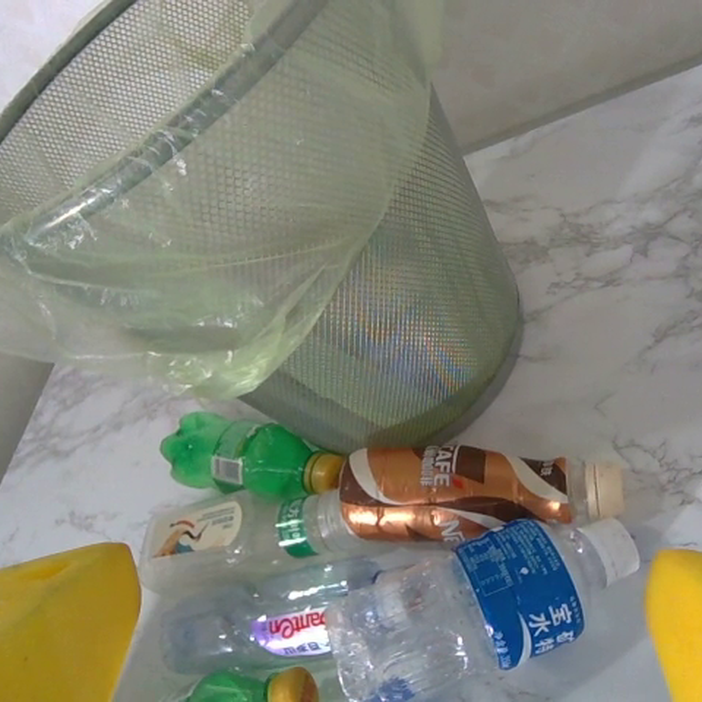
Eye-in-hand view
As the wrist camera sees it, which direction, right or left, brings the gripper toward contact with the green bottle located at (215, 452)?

Left.

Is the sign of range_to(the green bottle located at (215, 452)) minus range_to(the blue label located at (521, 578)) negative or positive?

Positive.

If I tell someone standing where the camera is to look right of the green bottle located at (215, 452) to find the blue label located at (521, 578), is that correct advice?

Yes.

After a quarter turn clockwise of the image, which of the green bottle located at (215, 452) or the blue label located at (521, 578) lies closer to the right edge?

The green bottle.

